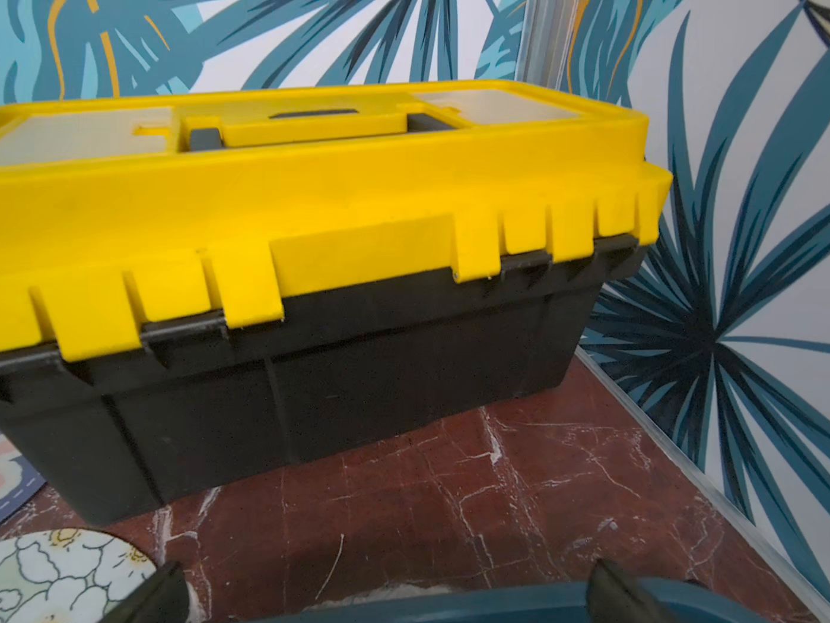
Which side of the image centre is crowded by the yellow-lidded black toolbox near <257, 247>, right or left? left
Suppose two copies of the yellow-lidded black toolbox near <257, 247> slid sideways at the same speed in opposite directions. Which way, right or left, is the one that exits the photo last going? right
